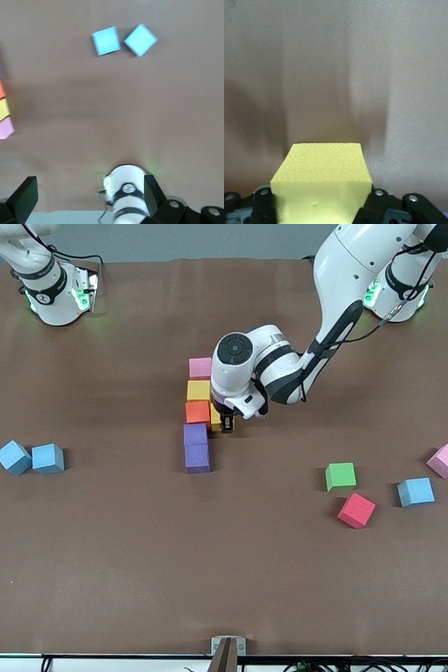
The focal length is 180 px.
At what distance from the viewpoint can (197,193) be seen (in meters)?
0.756

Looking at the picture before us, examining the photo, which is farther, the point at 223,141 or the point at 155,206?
the point at 223,141

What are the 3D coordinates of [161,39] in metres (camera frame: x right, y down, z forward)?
(0.145, -0.212, 0.536)

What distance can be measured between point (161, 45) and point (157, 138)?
12.37 inches

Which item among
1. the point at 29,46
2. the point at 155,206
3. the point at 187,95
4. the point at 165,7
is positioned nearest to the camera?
the point at 155,206

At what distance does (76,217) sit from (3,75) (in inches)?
27.52

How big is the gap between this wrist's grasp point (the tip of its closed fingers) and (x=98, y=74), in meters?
0.454

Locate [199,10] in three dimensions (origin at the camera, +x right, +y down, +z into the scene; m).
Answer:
(0.238, -0.280, 0.505)

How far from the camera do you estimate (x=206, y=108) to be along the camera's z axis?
24.25 inches

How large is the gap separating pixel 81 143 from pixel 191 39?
499mm

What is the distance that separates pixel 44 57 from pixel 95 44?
168mm

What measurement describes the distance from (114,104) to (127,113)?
2.19 inches

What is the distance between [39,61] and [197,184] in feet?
2.466

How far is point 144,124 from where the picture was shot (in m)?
0.643

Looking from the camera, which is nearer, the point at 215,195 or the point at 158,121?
the point at 158,121

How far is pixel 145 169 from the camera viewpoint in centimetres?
71.8

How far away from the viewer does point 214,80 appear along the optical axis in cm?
57.8

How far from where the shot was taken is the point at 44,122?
0.652 m

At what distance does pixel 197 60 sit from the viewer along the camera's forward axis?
556 mm

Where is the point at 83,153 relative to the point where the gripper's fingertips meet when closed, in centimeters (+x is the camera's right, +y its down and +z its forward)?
(-9.3, 10.2, 53.6)

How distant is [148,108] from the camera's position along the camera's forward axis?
62.1cm

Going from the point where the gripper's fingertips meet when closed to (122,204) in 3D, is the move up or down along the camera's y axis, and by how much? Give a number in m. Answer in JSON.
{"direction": "down", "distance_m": 0.229}

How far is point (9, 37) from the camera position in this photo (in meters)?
0.541

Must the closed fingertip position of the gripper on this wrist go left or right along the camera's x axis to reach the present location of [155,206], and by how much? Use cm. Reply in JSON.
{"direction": "right", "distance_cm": 4.7}

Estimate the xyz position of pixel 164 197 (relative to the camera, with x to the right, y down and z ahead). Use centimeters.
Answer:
(3.3, 5.5, 11.6)

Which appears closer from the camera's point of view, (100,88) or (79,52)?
(79,52)

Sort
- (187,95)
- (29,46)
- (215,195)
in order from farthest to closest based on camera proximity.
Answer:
(215,195) > (187,95) > (29,46)
